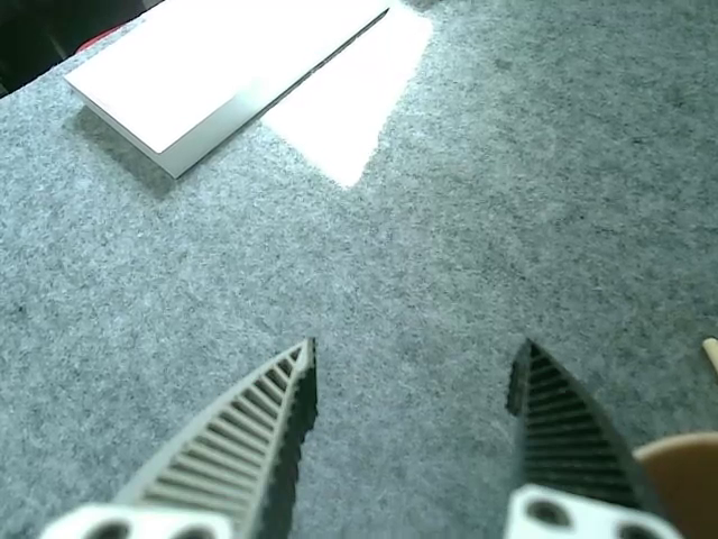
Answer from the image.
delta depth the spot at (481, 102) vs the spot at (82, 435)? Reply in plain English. Depth difference is 68 mm.
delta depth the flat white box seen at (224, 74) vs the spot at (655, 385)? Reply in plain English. Depth difference is 89 mm.
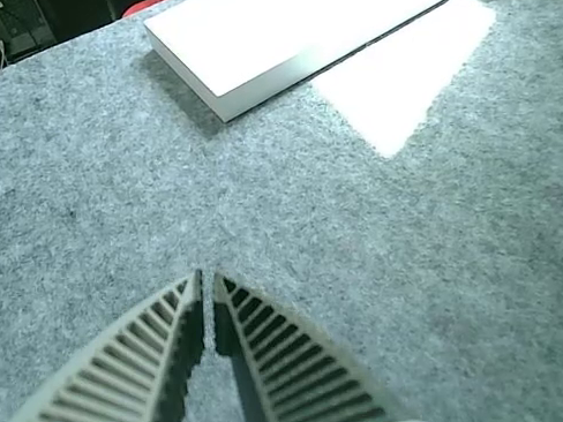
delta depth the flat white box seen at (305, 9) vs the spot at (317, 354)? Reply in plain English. Depth difference is 232 mm.
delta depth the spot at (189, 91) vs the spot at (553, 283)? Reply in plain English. Depth difference is 98 mm.
